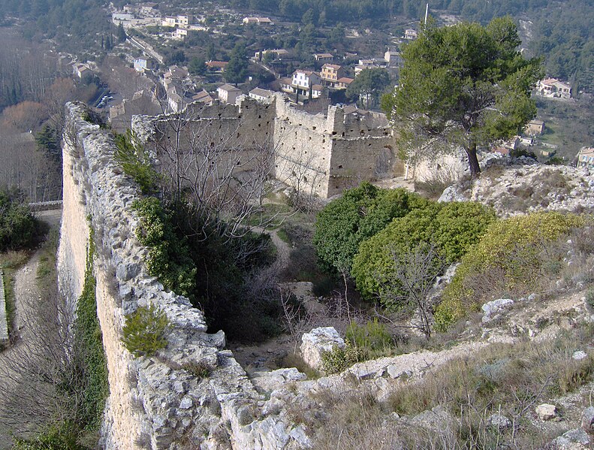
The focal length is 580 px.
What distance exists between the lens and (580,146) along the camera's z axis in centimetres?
3897

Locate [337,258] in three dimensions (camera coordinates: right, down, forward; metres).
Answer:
(0.84, 0.68, 12.01)

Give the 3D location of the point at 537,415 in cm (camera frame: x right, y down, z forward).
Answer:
(174, 138, 420)

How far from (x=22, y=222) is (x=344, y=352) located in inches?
526

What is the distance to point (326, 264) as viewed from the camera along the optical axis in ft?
40.7

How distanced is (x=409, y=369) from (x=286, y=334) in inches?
131

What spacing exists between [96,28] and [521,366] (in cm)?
8181

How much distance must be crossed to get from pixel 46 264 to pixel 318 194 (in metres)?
8.29

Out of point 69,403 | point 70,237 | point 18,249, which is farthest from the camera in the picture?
point 18,249

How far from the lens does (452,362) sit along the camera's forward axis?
5473mm

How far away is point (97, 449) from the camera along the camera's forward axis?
288 inches

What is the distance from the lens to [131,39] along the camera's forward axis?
72.8m

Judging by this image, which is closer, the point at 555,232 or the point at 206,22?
the point at 555,232

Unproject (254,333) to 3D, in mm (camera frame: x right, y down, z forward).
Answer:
(-609, 1578, 8398)

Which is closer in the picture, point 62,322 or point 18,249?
point 62,322

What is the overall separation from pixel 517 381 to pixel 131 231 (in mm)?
4905

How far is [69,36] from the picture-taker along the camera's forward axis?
75312 mm

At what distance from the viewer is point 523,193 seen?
12.0 meters

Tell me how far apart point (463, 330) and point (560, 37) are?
71366mm

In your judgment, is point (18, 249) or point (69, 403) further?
point (18, 249)

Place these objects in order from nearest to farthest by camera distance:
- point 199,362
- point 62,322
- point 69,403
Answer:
point 199,362
point 69,403
point 62,322

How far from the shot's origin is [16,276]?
15000 millimetres

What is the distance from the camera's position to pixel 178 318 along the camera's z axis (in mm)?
5867
